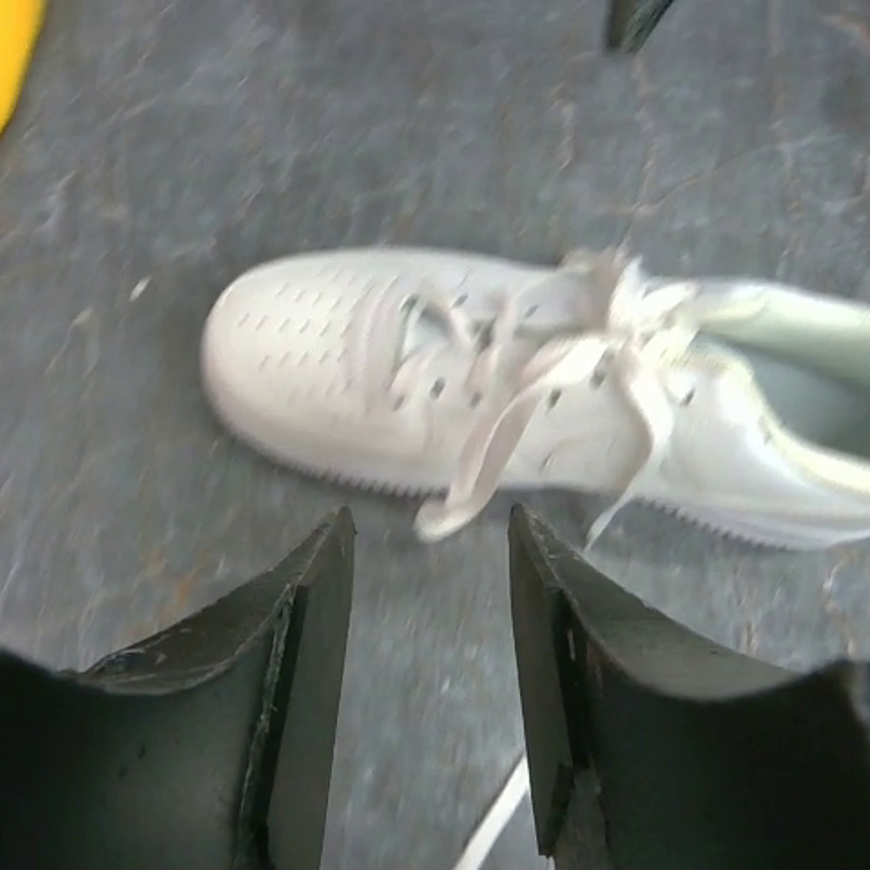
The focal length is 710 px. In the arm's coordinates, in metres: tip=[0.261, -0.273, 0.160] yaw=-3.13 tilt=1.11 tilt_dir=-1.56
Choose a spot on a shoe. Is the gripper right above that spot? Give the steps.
Shoe: at (856, 406)
Spot straight below the gripper: (437, 565)
Gap right in the picture ≈ 0.160 m
Gap up in the picture ≈ 0.055 m
Picture right, in the arm's axes = (cos(yaw), sin(yaw)) = (cos(-3.13), sin(-3.13)) = (-1.000, -0.012)
Picture up, in the arm's axes = (-sin(yaw), cos(yaw)) = (0.012, -1.000)
Move = gap right × picture right + gap up × picture up = 0.160 × (-1.000, -0.012) + 0.055 × (0.012, -1.000) = (-0.159, -0.057) m
Goal = tip + move = (0.261, -0.273) + (-0.159, -0.057) = (0.102, -0.330) m
Length of the move = √((-0.159)² + (-0.057)²) = 0.169 m
Lined up (within 0.02 m)? 0.169 ≥ 0.02, so no
